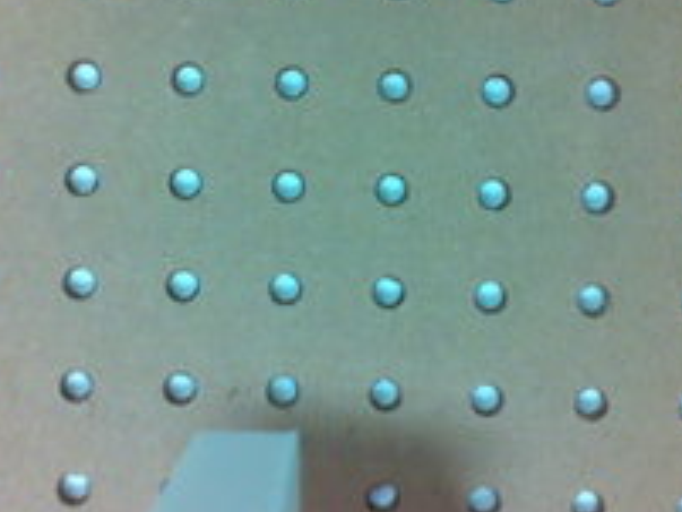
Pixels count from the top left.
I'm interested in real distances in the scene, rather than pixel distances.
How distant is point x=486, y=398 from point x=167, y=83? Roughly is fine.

Close to 111 mm.

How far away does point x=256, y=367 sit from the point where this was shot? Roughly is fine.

About 258 mm from the camera.

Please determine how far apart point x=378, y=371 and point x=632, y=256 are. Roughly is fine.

About 68 mm, straight-line.

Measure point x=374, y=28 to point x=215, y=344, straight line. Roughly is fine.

Looks like 87 mm.

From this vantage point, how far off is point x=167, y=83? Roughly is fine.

Looks like 253 mm.

